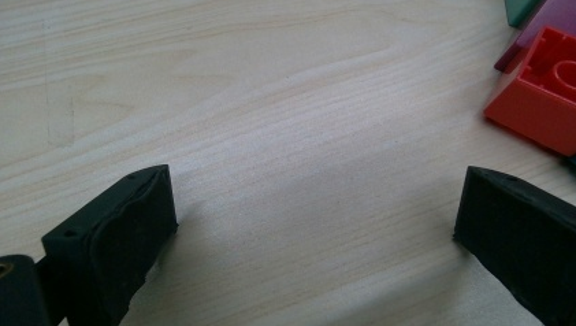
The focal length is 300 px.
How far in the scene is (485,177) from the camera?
7.5 centimetres

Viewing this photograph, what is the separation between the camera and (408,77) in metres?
0.126

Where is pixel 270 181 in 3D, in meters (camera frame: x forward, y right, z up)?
(0.106, -0.006, -0.007)

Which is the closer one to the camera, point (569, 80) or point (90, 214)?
point (90, 214)

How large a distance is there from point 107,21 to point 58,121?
0.059 metres

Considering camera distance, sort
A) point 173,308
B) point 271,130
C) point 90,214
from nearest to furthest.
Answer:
point 90,214
point 173,308
point 271,130

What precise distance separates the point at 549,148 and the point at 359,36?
88mm

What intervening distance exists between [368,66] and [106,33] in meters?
0.124

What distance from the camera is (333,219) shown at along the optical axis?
0.100 m

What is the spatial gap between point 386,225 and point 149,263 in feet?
0.237

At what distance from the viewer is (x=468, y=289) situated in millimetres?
90

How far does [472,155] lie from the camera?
110 mm

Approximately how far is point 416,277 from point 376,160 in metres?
0.041

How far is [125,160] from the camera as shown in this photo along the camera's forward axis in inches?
4.35

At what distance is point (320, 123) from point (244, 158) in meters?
0.033

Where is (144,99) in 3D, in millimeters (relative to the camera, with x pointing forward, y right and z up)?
(123, -60, 27)

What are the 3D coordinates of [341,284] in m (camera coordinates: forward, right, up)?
(0.091, 0.017, -0.037)

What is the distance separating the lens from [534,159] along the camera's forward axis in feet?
0.357

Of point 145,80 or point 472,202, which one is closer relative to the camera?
point 472,202

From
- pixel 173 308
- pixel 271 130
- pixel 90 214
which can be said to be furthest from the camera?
pixel 271 130

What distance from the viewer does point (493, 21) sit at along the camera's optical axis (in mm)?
142

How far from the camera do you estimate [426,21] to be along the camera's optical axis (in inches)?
5.57

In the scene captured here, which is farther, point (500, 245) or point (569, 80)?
point (569, 80)
